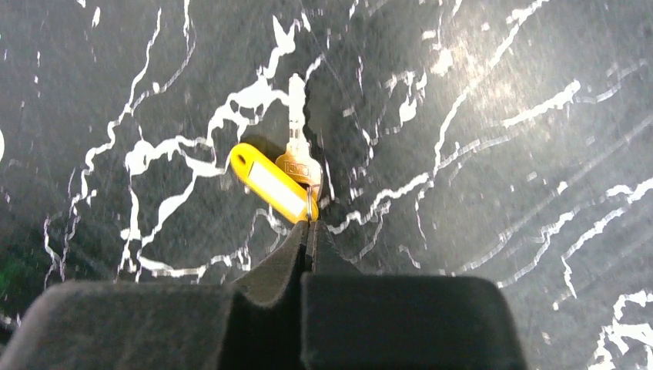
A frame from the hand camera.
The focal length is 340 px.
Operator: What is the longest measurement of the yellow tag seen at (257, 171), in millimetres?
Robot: 44
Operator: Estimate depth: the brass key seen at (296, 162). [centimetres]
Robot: 15.0
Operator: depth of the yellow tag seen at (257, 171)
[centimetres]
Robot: 14.7
